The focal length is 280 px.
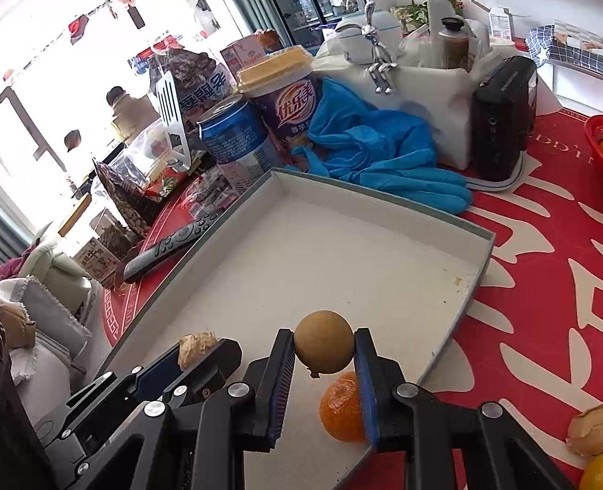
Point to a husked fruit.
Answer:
[591,429]

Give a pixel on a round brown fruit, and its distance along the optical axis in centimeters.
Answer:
(324, 349), 10.5 centimeters

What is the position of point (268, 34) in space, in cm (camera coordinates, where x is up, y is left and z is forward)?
(153.0, 26.9, 160.5)

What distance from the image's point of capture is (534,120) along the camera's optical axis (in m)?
0.216

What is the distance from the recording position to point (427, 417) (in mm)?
58

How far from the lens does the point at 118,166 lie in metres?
0.420

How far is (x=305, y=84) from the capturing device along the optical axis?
0.794 feet

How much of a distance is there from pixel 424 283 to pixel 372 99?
0.175 m

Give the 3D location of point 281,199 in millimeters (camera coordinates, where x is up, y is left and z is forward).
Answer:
(46, 20, 281)

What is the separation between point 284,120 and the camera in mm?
263

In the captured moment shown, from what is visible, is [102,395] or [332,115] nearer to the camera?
[102,395]

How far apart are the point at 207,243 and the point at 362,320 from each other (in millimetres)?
152

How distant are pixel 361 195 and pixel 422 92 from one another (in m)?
0.103

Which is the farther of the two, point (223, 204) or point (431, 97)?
point (223, 204)

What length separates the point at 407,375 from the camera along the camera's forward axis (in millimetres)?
136

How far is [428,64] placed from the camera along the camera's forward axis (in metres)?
0.172

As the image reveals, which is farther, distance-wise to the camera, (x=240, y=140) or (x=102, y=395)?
(x=240, y=140)

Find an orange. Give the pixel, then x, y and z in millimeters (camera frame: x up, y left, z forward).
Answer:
(342, 407), at (-74, -18, 111)

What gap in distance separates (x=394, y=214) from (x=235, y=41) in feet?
0.861

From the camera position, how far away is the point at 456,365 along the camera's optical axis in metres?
0.129
